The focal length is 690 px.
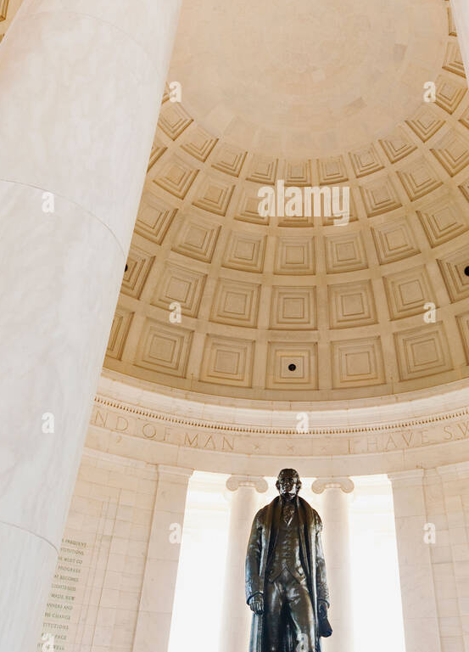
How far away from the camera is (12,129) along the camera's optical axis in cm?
498

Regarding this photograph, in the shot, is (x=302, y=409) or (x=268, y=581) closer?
(x=268, y=581)

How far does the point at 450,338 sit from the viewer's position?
25672mm

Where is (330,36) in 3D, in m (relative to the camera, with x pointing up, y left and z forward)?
(10.55, -3.46, 24.07)

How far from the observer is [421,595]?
70.4 feet

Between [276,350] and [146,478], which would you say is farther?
[276,350]

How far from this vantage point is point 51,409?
13.8 feet

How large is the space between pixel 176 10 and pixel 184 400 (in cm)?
1932

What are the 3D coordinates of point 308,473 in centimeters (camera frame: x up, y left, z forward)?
(-499, -259, 2452)

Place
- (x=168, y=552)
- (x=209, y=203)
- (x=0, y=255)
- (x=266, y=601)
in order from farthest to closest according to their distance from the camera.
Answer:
(x=209, y=203) > (x=168, y=552) > (x=266, y=601) > (x=0, y=255)

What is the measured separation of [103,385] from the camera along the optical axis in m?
23.9

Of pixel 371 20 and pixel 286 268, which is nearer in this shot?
pixel 371 20

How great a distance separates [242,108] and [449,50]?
7.96m

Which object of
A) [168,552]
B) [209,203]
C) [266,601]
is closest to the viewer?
[266,601]

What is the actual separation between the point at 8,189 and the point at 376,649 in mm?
23678

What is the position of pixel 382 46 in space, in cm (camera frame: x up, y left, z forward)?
(1014, -536, 2385)

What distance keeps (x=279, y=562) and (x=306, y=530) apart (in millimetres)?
759

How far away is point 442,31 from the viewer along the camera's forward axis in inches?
895

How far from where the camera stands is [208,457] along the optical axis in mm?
24697

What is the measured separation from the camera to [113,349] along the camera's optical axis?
25.9 meters

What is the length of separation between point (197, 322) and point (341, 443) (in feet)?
23.7

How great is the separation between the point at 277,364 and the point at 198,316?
3.67m

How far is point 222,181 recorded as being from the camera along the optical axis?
26.9 meters
